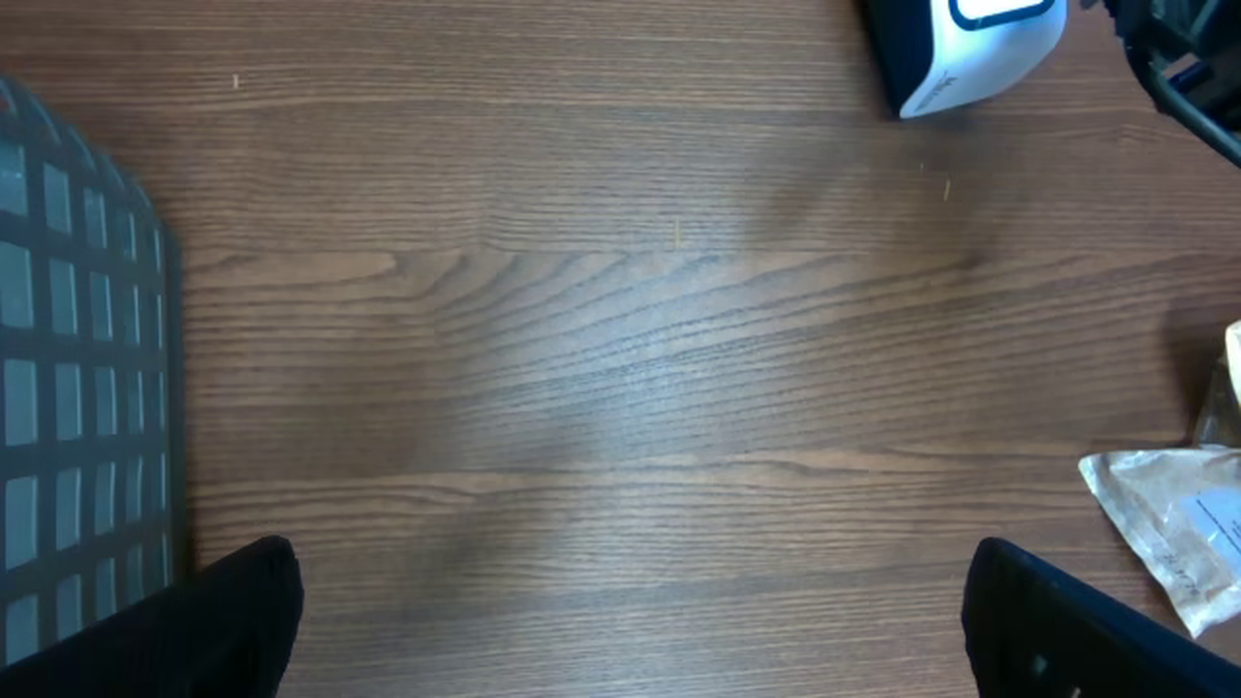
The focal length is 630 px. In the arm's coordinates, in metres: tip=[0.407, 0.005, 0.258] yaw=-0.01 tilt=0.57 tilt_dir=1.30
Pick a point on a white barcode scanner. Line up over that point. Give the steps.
White barcode scanner: at (958, 47)
Going straight down, the gripper lands at: (546, 455)
Gap right in the image ≈ 0.221 m
Gap up in the image ≈ 0.227 m
Image right, in the arm's axes = (cos(yaw), sin(yaw)) = (cos(-0.01), sin(-0.01)) = (1.000, -0.010)
Image up, in the arm's axes = (-sin(yaw), cos(yaw)) = (0.010, 1.000)
Move = gap right * image right + gap up * image up = 0.221 * (1.000, -0.010) + 0.227 * (0.010, 1.000) = (0.223, 0.225) m
Goal = tip + move = (0.407, 0.005) + (0.223, 0.225) = (0.630, 0.230) m
Length of the move = sqrt(0.223^2 + 0.225^2) = 0.317 m
Already lined up (within 0.02 m)? 0.317 >= 0.02, so no
